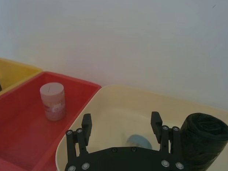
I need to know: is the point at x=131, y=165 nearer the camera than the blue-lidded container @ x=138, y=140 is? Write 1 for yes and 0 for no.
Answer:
1
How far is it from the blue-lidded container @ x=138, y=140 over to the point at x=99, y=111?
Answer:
116 millimetres
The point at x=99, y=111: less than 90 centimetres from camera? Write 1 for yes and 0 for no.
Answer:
1
